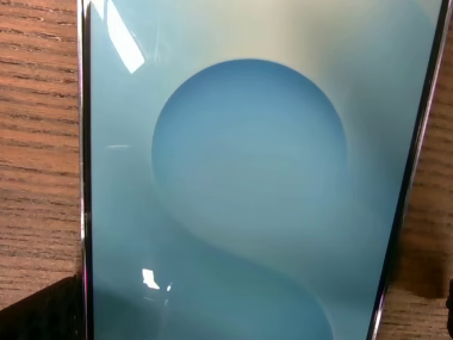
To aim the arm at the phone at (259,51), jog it 3 millimeters left and 57 millimeters up.
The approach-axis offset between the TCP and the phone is 12 millimeters.
